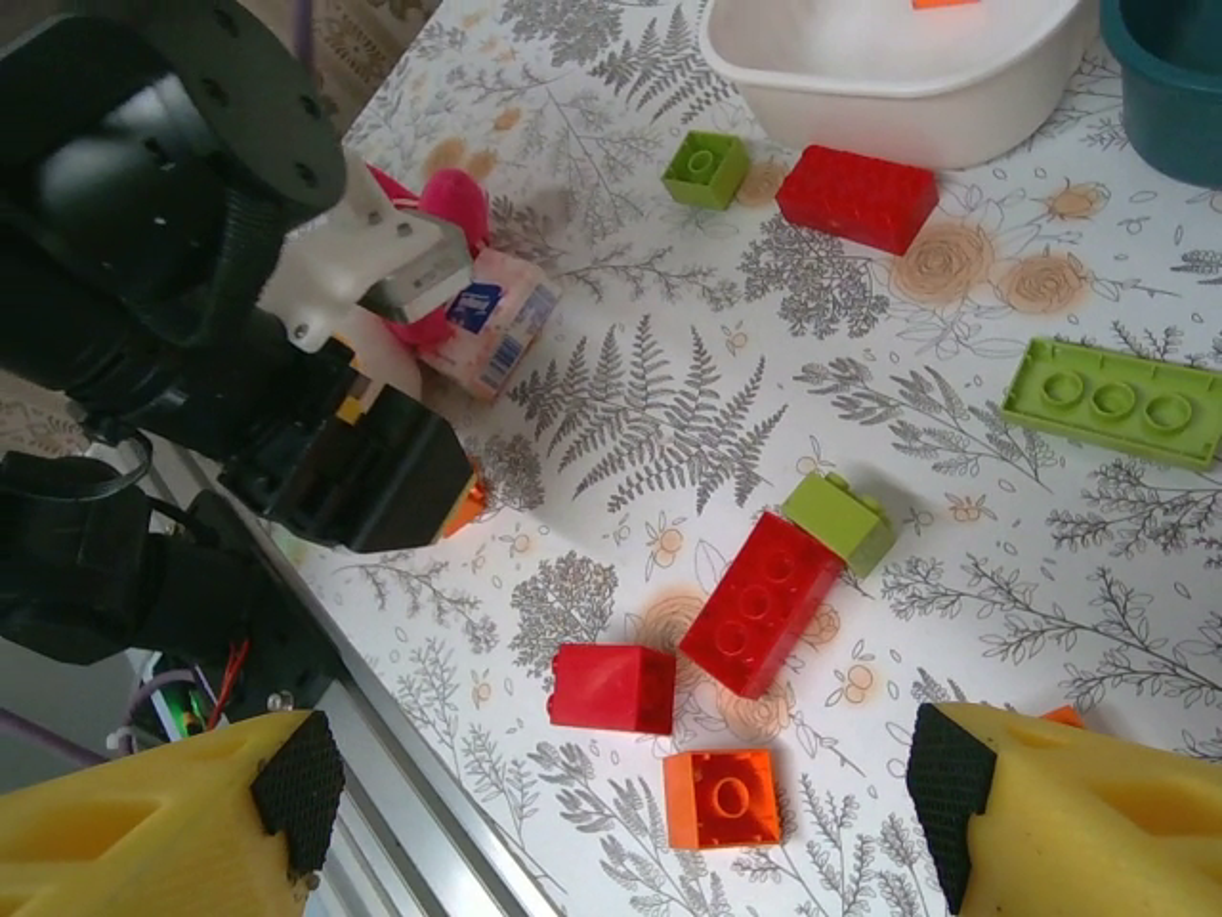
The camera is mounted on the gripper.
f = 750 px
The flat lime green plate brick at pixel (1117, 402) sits 25.5 cm from the camera.
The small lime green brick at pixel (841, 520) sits 26.4 cm from the camera.
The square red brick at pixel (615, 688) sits 28.2 cm from the camera.
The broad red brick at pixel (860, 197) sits 32.5 cm from the camera.
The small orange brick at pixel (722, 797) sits 26.2 cm from the camera.
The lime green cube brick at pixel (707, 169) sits 37.1 cm from the camera.
